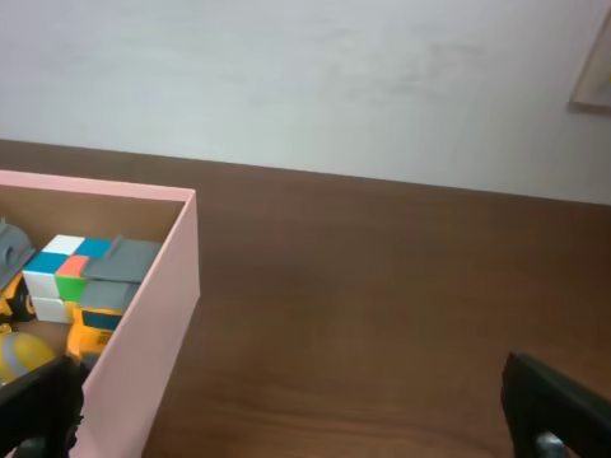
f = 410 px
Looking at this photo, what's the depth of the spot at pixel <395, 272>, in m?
around 0.428 metres

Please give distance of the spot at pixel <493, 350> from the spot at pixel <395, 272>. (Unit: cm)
around 11.5 centimetres

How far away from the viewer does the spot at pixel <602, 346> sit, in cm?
around 37.1 centimetres

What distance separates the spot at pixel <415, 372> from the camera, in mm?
around 322 millimetres

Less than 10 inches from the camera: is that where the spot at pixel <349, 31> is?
no

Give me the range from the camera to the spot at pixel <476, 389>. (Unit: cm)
around 31.6 centimetres

